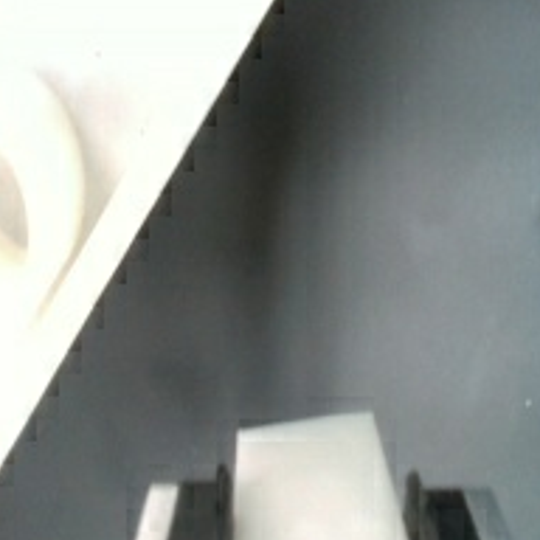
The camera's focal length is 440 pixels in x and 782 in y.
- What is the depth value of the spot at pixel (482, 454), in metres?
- 0.146 m
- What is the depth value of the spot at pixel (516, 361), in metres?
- 0.140 m
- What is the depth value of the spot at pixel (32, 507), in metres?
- 0.142 m
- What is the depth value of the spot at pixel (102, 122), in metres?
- 0.121 m
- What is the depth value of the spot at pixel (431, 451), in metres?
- 0.145 m
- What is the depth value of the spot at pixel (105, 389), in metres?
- 0.135 m
